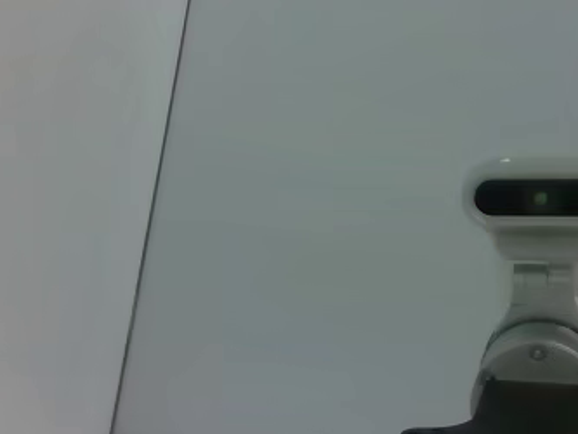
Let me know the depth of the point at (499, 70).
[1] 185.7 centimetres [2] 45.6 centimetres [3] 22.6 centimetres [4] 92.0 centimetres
4

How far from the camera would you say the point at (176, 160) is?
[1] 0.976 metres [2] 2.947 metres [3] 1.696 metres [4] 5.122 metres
1

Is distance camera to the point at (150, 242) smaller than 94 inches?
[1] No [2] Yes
2

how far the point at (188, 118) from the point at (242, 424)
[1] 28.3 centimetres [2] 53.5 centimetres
1

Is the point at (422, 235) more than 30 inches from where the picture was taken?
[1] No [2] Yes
2

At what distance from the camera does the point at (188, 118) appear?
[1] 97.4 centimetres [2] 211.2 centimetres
1

